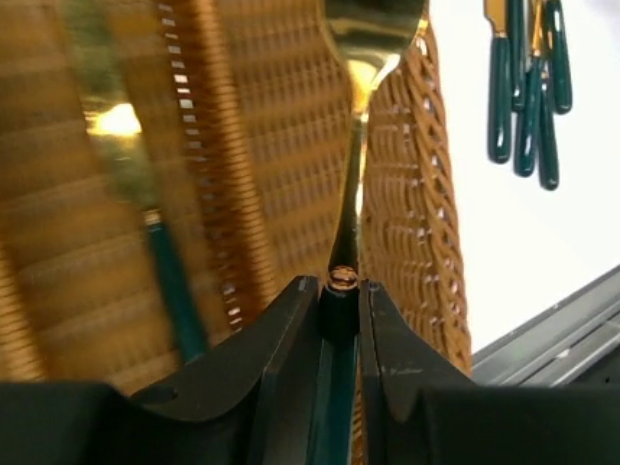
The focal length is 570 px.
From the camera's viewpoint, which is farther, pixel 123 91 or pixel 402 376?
pixel 123 91

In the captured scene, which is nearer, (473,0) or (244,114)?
(244,114)

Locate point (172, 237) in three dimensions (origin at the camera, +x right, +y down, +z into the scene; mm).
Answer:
(-60, 2, 257)

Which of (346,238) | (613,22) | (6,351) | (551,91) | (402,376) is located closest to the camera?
(402,376)

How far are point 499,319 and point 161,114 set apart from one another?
0.28 m

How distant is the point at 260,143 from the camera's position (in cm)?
27.3

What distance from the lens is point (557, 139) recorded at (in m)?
0.41

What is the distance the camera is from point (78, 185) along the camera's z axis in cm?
23.3

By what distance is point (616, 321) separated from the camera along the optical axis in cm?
50.5

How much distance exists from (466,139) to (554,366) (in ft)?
0.72

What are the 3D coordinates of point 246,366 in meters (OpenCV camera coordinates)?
(-0.010, 0.020, 0.087)

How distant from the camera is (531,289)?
41.8 centimetres

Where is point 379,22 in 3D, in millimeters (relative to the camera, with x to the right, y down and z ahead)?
(17, -52, 139)

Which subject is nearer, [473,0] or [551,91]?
[473,0]

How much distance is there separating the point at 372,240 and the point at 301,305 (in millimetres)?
198

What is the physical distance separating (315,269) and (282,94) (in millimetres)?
90

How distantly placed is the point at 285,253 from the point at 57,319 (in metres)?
0.11

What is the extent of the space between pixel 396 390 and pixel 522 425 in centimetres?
4.5

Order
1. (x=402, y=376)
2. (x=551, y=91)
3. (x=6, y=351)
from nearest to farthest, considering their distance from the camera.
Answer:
(x=402, y=376) < (x=6, y=351) < (x=551, y=91)

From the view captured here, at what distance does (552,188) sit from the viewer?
407mm

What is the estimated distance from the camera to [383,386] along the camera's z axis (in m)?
0.08

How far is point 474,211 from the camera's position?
372 mm

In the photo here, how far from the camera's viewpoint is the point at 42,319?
0.23 m
